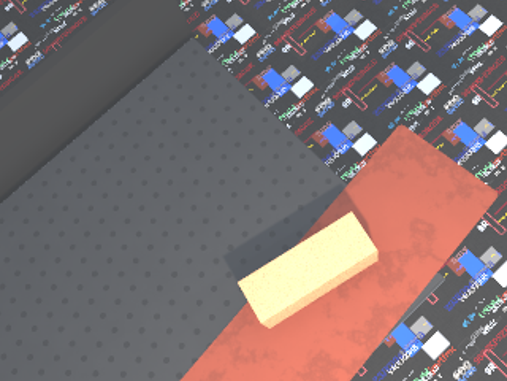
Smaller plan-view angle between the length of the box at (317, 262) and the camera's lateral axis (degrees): 30
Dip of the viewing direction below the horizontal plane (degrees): 69
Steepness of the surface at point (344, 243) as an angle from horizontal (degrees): 0
